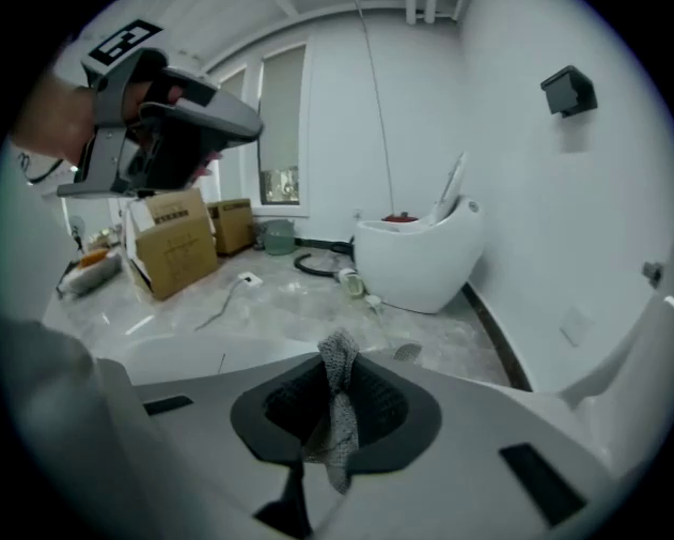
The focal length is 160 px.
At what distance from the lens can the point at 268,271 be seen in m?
1.277

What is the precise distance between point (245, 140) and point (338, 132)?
1.730 metres

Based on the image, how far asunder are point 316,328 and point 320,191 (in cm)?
141.6

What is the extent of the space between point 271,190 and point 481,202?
235.9cm

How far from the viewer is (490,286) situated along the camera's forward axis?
2.328 feet

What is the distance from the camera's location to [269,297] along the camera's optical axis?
3.093 feet

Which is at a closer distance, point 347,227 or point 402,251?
point 402,251

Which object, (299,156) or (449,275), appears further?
(299,156)

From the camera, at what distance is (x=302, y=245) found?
1906 millimetres

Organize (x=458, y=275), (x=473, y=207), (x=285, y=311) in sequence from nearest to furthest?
(x=473, y=207) < (x=458, y=275) < (x=285, y=311)

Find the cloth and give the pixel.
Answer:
(339, 426)

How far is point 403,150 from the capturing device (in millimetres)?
1196

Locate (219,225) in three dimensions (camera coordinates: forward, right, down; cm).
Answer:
(136.3, -114.4, -44.0)

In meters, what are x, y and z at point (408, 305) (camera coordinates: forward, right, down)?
(0.831, 0.390, 0.192)

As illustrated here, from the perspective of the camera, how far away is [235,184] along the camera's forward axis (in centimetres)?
214.8

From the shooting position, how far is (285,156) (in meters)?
1.735

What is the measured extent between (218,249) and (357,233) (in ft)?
4.917

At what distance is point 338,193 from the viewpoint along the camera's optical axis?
157.0cm
